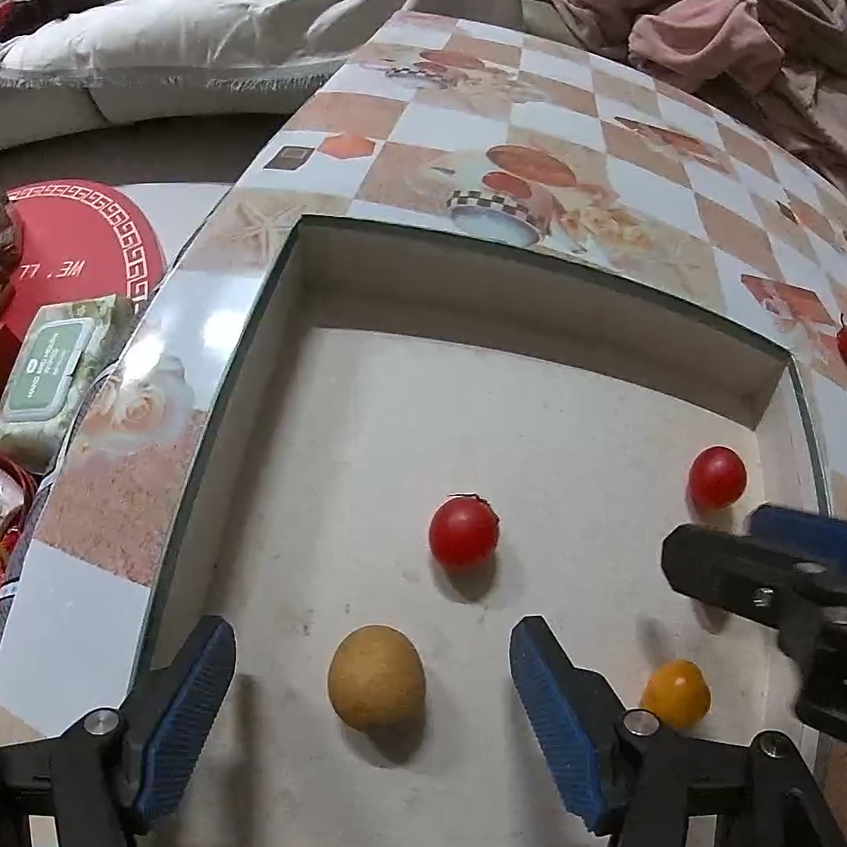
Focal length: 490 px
Question: Of the left or right border of the picture, which does the yellow tomato at [676, 693] sit away from?
Answer: left

Question: When swapping the red tomato at [462, 527] and the yellow tomato at [676, 693], which object travels toward the right of the frame: the yellow tomato at [676, 693] or the red tomato at [462, 527]?
Answer: the red tomato

